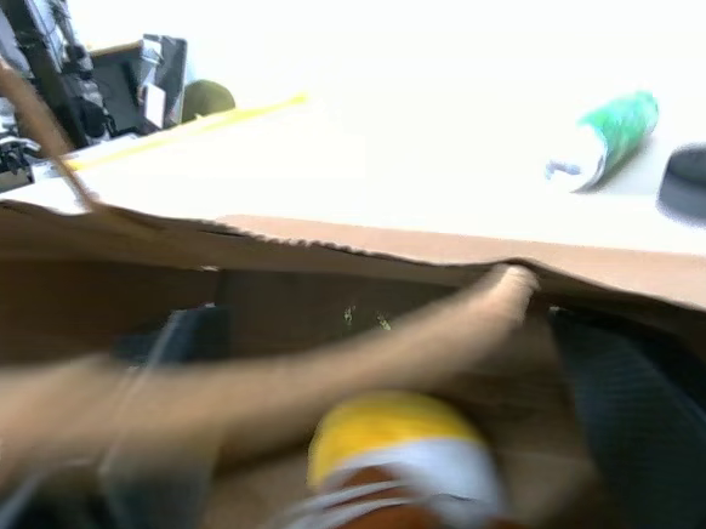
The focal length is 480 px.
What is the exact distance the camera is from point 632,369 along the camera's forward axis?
0.071 meters

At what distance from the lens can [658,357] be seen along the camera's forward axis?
0.228ft

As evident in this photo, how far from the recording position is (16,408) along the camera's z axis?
0.240 ft

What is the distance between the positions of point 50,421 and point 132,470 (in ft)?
0.051

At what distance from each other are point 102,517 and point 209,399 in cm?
2.3

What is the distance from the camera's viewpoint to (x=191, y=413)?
6.9 centimetres

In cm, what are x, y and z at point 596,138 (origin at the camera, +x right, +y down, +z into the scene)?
(18.0, -9.3, 36.1)

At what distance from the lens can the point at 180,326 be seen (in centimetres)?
8.0

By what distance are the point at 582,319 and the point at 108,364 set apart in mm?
76

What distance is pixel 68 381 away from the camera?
0.073m

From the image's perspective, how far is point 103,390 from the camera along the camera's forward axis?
0.209ft

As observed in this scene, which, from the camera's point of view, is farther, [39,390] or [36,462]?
[39,390]

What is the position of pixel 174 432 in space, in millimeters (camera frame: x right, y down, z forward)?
(-24, 23, 64)

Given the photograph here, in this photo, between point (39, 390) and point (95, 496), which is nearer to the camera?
point (95, 496)

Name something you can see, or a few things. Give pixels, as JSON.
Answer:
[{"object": "egg-shaped toy", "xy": [393, 448]}]

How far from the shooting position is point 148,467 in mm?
60
